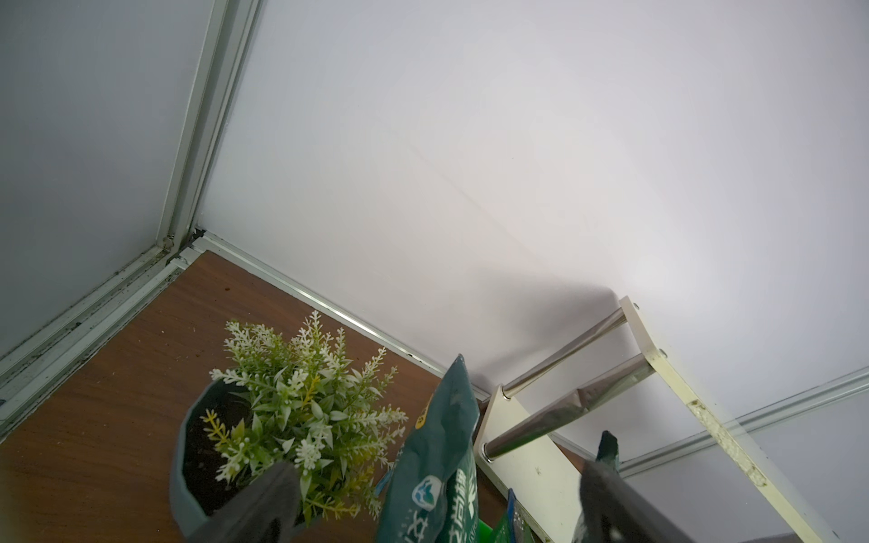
How much space is there between your fingertips and the small artificial plant?
The small artificial plant is located 14.8 cm from the end effector's fingertips.
